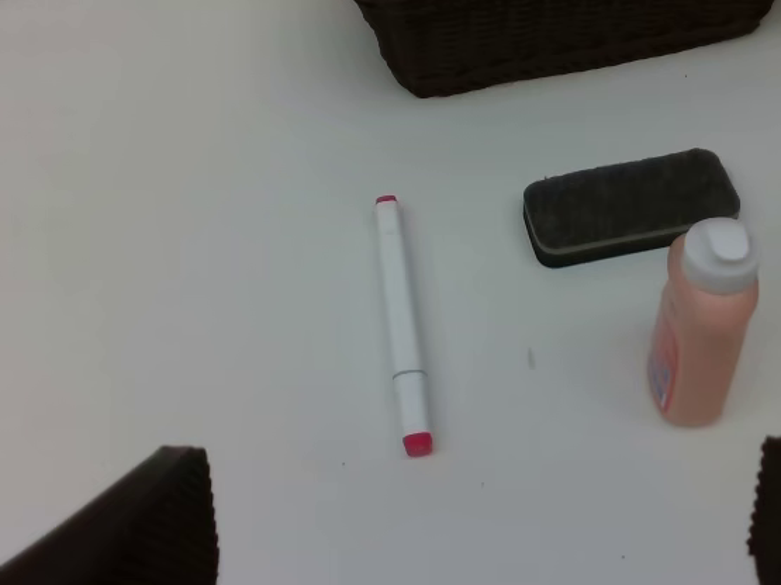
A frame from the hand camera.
Input: If the end effector travels 20 cm straight along where it's pointed, does it stop short of the marker?
Output: yes
Input: How far should you strafe to line up with the marker?
Output: 3.1 cm to the left to line up with the marker.
